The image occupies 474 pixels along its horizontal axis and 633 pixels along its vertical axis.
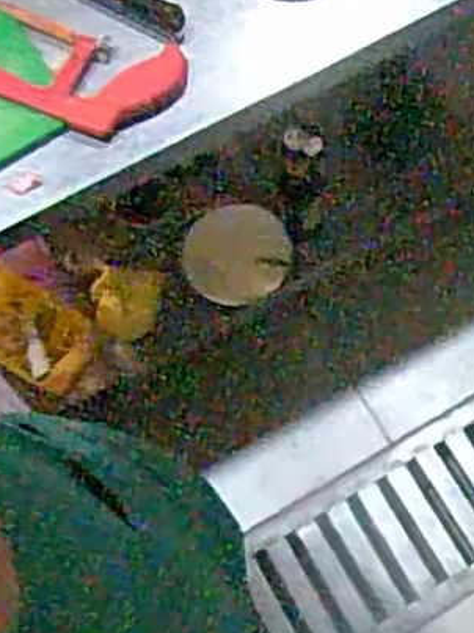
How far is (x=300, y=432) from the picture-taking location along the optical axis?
1.574 metres

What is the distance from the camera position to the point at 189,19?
877mm

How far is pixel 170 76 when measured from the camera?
86.2cm

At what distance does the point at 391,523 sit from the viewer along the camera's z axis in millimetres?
1504

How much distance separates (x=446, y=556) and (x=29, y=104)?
101.4 centimetres

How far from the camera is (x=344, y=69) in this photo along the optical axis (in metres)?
0.876

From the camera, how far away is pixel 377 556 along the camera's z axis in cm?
149.4

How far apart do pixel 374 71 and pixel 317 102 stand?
2.60 inches

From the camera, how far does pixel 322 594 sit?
148.9 cm

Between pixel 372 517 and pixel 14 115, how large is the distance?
0.945 metres

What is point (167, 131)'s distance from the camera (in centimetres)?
84.4

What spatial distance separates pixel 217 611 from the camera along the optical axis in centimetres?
73.1

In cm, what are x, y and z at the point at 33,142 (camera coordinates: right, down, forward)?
(-18.4, -15.9, 84.4)

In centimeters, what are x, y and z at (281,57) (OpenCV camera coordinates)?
(4.4, -25.0, 87.6)

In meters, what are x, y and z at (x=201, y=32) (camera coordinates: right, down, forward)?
(-0.033, -0.273, 0.875)
